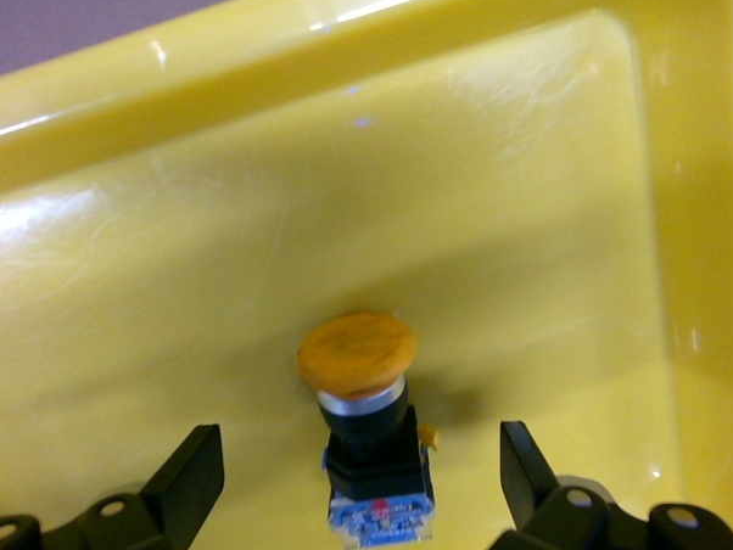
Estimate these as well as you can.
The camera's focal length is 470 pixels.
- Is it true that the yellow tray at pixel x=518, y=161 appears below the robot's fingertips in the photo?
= no
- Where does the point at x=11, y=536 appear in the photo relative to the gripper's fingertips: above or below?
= below
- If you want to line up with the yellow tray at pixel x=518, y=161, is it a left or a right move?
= right
